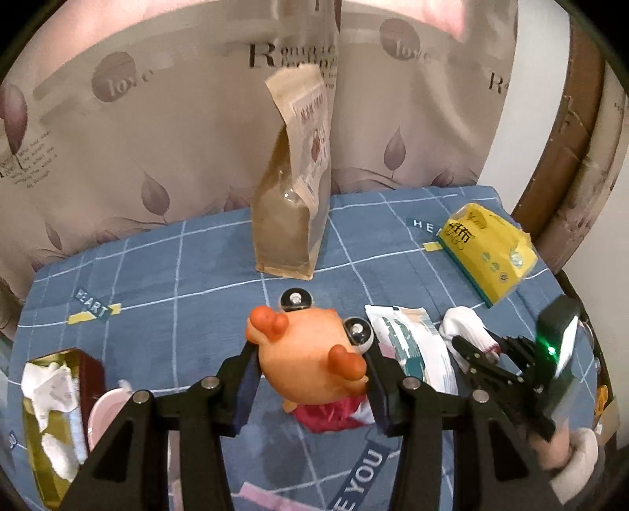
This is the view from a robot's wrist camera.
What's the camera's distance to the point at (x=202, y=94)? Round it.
~10 in.
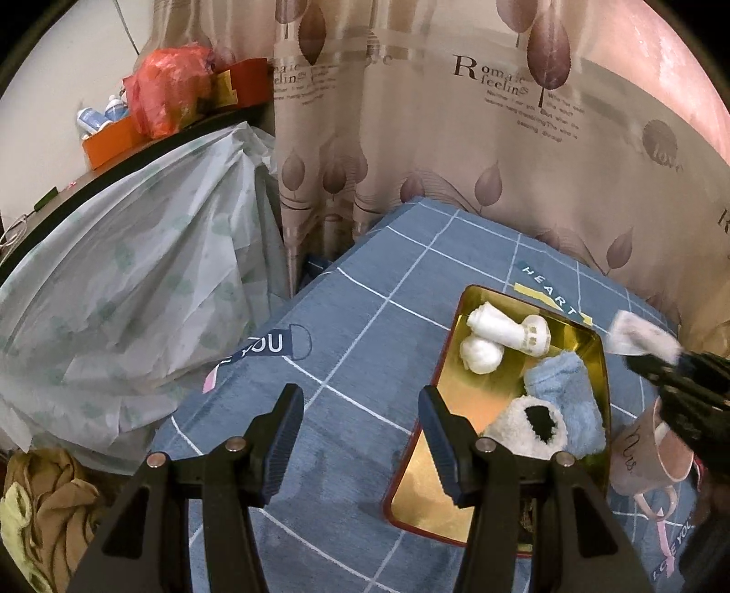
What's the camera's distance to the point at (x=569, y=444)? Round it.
~7 in.
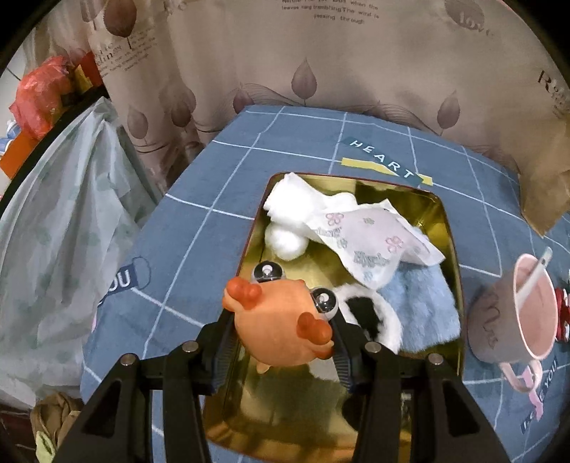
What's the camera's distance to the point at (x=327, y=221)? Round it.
~6 in.
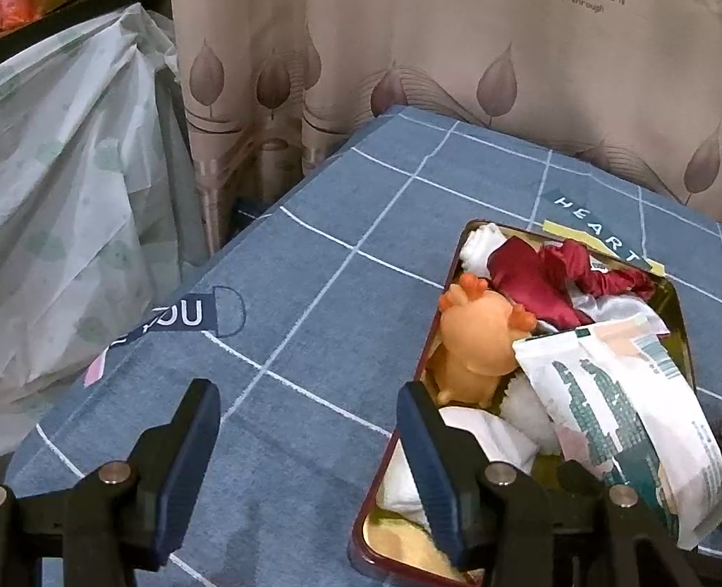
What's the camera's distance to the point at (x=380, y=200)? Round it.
~15 in.
